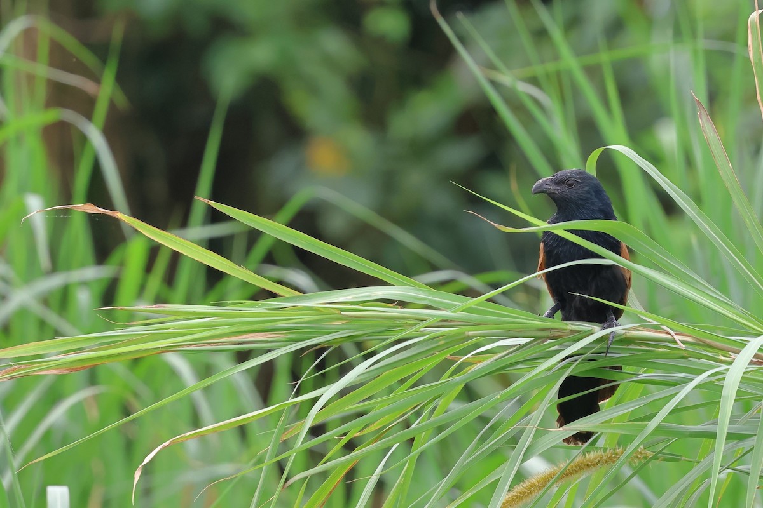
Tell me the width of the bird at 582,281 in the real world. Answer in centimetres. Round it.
9
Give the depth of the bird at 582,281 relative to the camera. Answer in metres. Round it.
1.31
